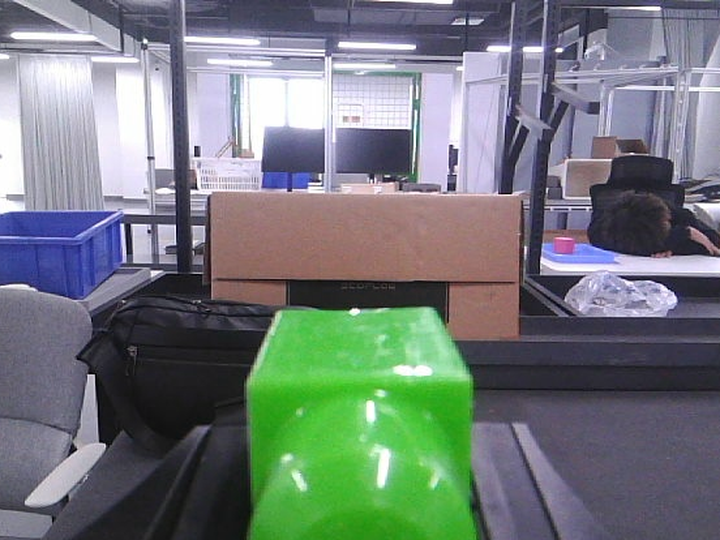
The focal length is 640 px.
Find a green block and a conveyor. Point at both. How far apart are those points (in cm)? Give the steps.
Green block: pixel (360, 378), depth: about 8.8 cm
Conveyor: pixel (651, 484), depth: about 69.0 cm
Gap in the image plane: about 37.7 cm
Depth gap = 69.0 - 8.8 = 60.2 cm
Distance = sqrt(gap in the image plane^2 + depth gap^2) = sqrt(37.7^2 + 60.2^2) = 71.0 cm
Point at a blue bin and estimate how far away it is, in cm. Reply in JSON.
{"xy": [33, 249], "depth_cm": 142.0}
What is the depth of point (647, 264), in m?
2.16
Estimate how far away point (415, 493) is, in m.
0.08
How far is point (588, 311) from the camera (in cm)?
162.0
